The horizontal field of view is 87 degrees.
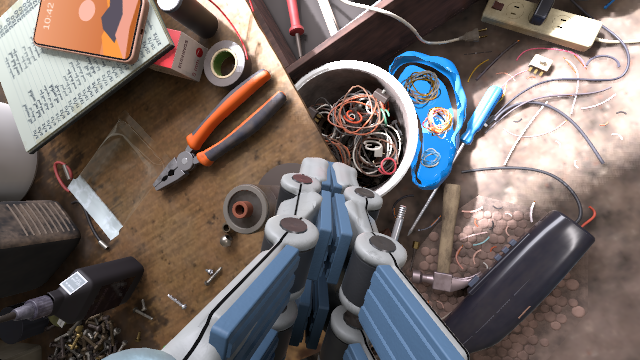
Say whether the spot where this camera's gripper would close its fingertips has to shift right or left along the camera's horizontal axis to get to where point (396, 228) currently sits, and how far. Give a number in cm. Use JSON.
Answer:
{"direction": "right", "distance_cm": 8.2}

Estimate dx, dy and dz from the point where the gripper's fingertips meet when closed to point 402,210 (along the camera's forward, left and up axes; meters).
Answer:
(0.215, -0.088, -0.013)

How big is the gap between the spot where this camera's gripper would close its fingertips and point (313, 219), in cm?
3.7

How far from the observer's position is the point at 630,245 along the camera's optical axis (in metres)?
0.583

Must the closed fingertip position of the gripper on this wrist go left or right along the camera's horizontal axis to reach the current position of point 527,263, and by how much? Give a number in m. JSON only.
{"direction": "right", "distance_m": 0.346}

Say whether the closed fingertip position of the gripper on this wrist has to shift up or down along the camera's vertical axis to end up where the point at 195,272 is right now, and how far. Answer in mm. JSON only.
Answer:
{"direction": "down", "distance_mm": 100}

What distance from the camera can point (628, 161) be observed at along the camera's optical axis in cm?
58.7

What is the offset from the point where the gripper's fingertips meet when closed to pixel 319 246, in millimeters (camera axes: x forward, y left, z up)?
(-48, -1, 0)

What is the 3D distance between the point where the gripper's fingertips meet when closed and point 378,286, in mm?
65

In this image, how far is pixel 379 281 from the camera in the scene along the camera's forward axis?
0.279ft

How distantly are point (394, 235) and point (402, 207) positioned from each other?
0.102 feet

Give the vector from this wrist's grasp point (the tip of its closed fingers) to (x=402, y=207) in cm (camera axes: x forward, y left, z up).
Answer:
(21.5, -8.9, -1.0)

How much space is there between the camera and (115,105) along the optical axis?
482 mm

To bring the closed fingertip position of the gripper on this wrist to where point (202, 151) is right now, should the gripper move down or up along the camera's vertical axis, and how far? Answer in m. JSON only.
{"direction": "up", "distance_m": 0.055}

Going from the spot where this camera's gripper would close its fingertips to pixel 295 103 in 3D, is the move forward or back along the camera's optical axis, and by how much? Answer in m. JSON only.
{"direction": "forward", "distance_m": 0.259}

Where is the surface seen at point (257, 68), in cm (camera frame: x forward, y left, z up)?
(42.1, 7.7, 13.8)

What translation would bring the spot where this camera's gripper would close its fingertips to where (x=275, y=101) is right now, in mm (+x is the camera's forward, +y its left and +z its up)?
(248, 51, 110)

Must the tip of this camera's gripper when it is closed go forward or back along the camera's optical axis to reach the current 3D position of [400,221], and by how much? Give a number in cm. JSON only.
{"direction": "forward", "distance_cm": 21.5}
